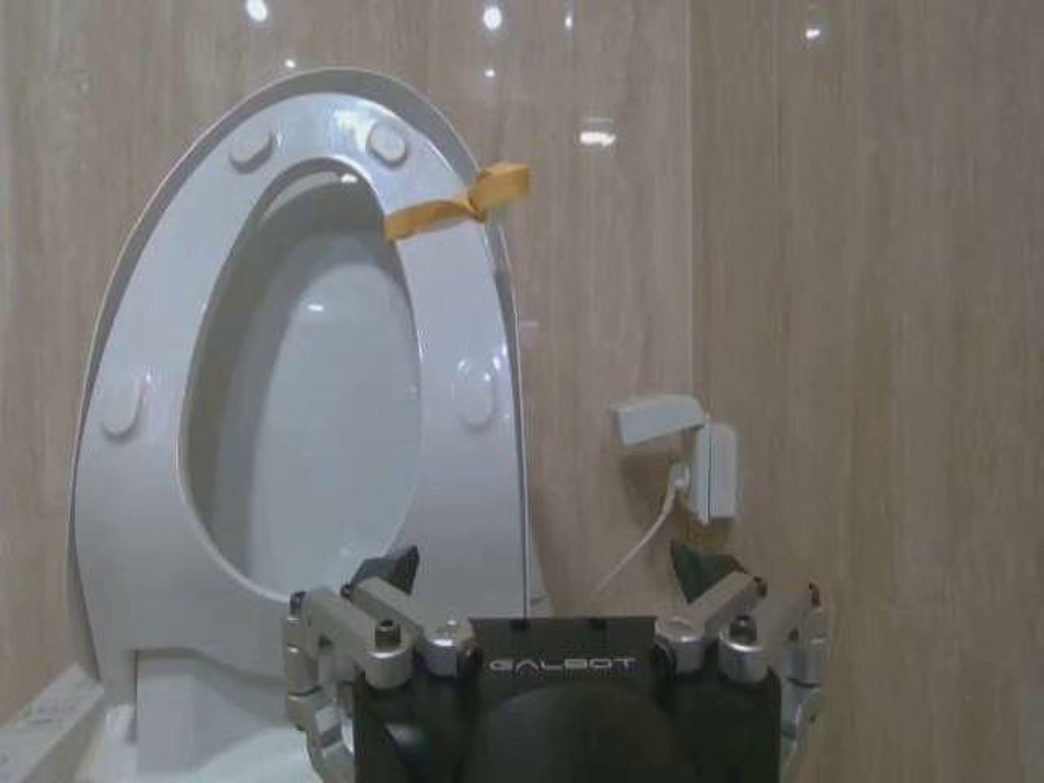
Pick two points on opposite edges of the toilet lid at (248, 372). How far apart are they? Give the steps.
Physical span: about 37.3 cm
Edges: (87, 377), (516, 365)
Span in pixels = sqrt((516 - 87)^2 + (377 - 365)^2) = 429 px
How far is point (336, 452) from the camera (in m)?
0.513
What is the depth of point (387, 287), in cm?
53.5
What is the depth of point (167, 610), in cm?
44.2
